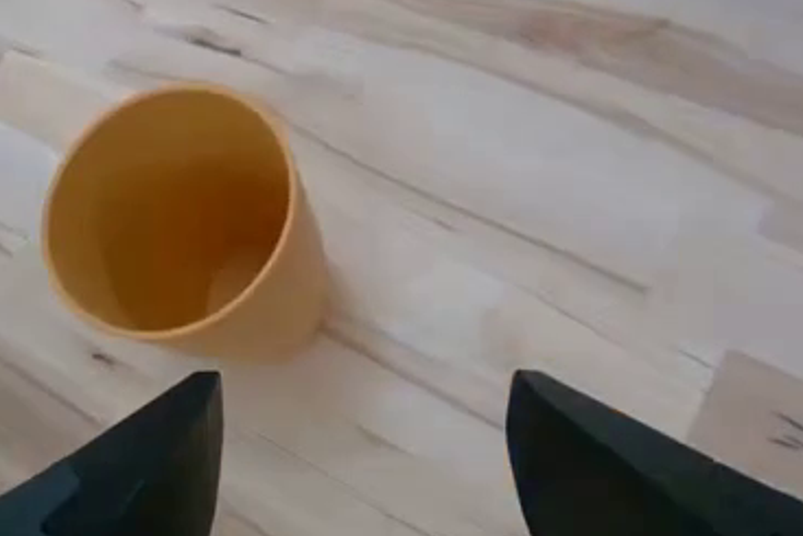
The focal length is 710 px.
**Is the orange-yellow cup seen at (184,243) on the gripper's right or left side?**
left

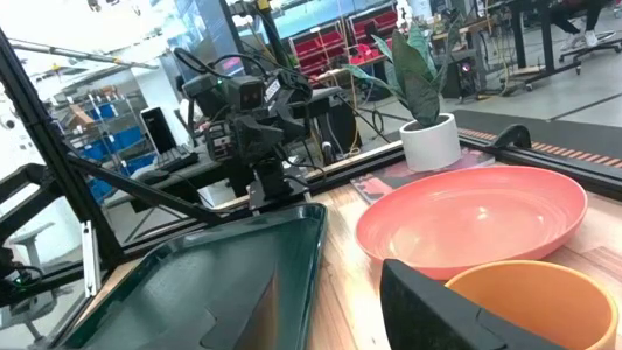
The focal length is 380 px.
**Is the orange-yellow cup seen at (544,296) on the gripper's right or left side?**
right

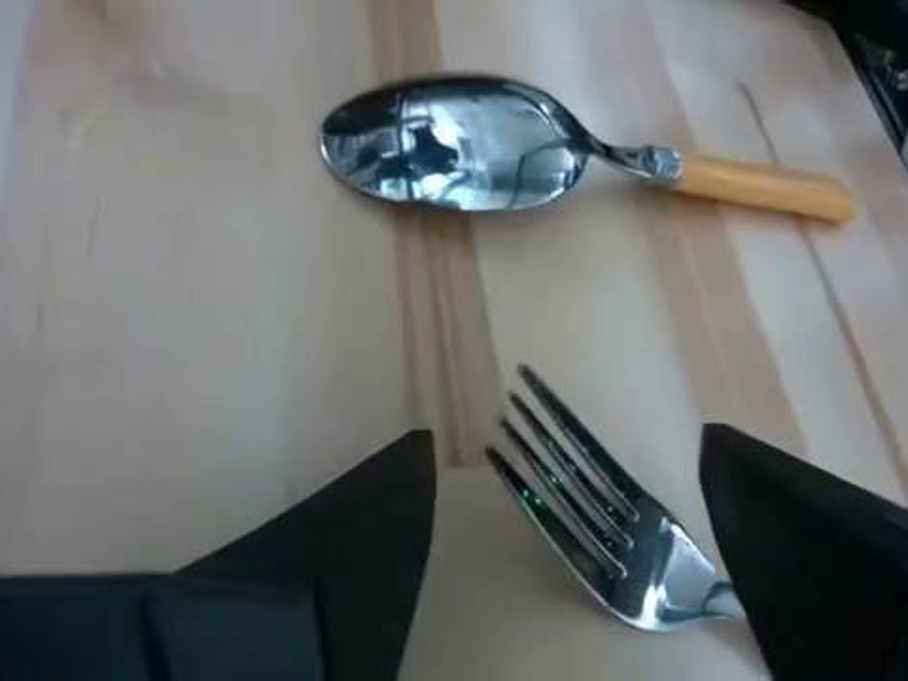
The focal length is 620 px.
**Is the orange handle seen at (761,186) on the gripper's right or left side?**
right

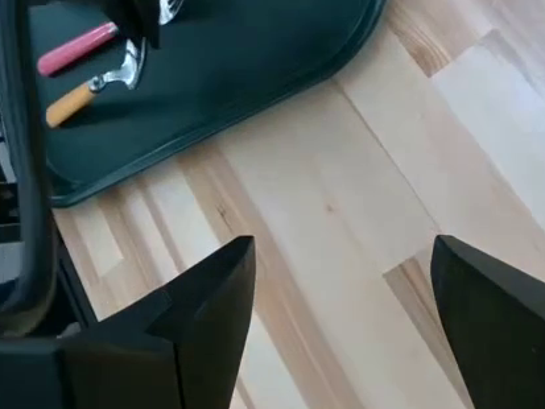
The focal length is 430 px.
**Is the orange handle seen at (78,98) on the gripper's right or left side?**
left

